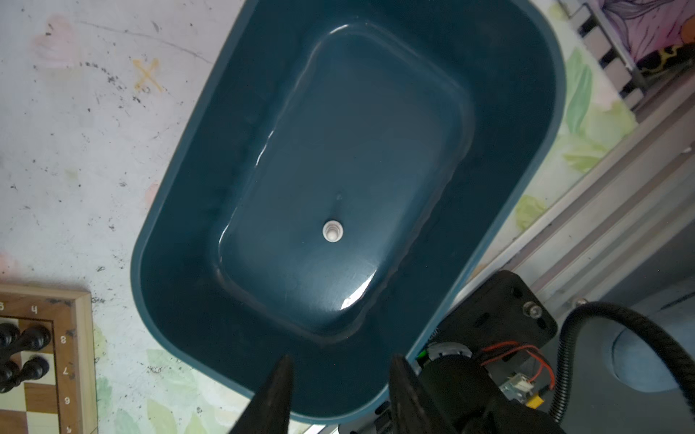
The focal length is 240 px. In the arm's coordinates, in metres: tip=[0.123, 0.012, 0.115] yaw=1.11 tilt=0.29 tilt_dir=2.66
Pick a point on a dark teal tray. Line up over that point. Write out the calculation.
Dark teal tray: at (180, 210)
Where the gripper would land: (337, 270)
Offset right in the picture ≈ -0.095 m
Offset up in the picture ≈ 0.051 m
Picture right, in the arm's axes = (cos(yaw), sin(yaw)) = (cos(1.11), sin(1.11)) = (0.445, 0.896)
Picture up, in the arm's axes = (-sin(yaw), cos(yaw)) = (-0.896, 0.445)
Move = offset right × picture right + offset up × picture up = -0.095 × (0.445, 0.896) + 0.051 × (-0.896, 0.445) = (-0.088, -0.062) m
Goal = tip + move = (0.123, 0.012) + (-0.088, -0.062) = (0.035, -0.050) m
Length of the move = √((-0.088)² + (-0.062)²) = 0.108 m
Already lined up (within 0.02 m)? 0.108 ≥ 0.02, so no
